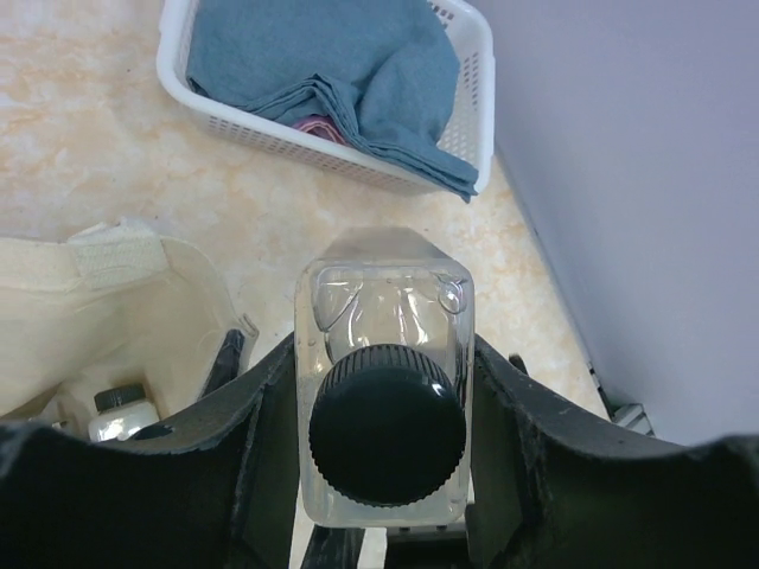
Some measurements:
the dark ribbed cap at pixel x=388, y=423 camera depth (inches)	4
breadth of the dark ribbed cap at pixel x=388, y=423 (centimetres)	4
